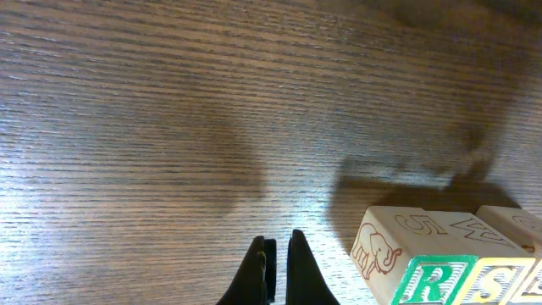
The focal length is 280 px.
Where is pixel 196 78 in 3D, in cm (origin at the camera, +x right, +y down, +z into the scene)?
(-2.4, -2.3, 8.6)

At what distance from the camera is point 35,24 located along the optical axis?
7.3cm

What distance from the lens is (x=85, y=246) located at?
0.101 m

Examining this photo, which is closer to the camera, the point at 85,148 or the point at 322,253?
the point at 85,148

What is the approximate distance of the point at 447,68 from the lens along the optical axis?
10.3 centimetres

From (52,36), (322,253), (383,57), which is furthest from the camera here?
(322,253)

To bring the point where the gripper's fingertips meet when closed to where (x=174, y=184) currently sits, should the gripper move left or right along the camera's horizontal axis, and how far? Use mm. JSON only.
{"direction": "left", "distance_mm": 34}

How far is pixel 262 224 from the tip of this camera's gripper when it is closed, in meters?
0.019

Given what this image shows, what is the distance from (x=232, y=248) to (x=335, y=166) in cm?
5.5

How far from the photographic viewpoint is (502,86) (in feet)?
0.366

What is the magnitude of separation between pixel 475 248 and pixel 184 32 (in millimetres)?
130

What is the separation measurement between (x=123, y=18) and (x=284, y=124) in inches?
2.29

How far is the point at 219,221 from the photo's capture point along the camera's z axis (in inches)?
4.28

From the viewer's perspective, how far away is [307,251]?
3.18 inches

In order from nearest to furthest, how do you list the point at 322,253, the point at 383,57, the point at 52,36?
the point at 52,36, the point at 383,57, the point at 322,253

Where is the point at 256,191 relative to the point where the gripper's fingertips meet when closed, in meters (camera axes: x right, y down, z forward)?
(-0.005, -0.019, 0.011)

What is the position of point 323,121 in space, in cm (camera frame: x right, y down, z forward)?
(1.9, -1.2, 10.1)

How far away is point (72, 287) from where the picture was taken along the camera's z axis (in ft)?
0.350

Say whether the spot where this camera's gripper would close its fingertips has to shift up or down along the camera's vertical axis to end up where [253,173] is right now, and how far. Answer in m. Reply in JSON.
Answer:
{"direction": "up", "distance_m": 0.026}

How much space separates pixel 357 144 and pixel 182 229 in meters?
0.076

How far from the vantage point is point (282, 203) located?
0.366 ft

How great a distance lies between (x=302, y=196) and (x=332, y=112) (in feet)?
0.117

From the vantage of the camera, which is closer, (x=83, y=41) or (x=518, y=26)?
(x=83, y=41)

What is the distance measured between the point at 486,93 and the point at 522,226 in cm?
6.3

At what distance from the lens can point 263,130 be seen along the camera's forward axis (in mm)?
98

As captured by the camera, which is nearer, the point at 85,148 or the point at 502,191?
the point at 85,148

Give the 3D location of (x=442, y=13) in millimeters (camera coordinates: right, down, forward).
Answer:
(59, -48, 95)
